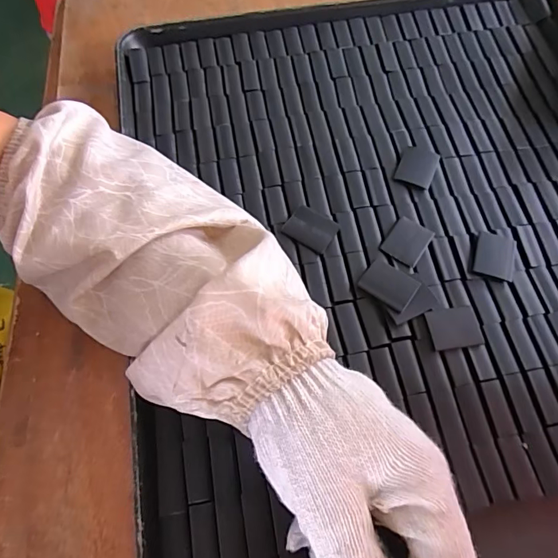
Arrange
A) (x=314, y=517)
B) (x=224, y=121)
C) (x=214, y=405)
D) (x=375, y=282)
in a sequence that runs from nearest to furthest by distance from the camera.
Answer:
1. (x=314, y=517)
2. (x=214, y=405)
3. (x=375, y=282)
4. (x=224, y=121)

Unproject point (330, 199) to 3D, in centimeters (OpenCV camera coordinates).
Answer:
(3.7, -5.8, 31.5)

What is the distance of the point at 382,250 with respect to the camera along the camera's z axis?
0.976 feet

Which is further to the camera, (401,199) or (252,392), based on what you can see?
(401,199)

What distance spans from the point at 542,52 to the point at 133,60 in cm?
34.8

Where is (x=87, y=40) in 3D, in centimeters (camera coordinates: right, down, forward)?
(-17.7, -22.0, 40.4)

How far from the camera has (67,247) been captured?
22.6 cm

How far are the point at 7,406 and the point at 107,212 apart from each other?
0.516 ft

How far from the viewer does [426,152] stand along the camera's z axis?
12.84 inches

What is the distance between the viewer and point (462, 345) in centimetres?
27.2

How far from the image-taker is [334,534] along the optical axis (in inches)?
6.47

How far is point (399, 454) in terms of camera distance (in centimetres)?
17.3

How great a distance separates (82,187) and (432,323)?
22.3 centimetres

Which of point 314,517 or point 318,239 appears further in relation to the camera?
point 318,239

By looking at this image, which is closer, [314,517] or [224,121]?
[314,517]

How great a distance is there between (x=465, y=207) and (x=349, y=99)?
0.421 feet

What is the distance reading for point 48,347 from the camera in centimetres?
29.1

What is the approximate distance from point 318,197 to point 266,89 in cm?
11.5

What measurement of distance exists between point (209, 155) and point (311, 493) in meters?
0.251

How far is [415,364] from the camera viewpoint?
271mm

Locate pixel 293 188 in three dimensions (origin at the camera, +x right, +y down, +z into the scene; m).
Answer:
(0.011, -0.066, 0.320)

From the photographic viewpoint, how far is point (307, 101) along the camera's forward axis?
0.354 meters

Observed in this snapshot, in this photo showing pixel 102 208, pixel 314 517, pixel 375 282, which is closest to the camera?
pixel 314 517
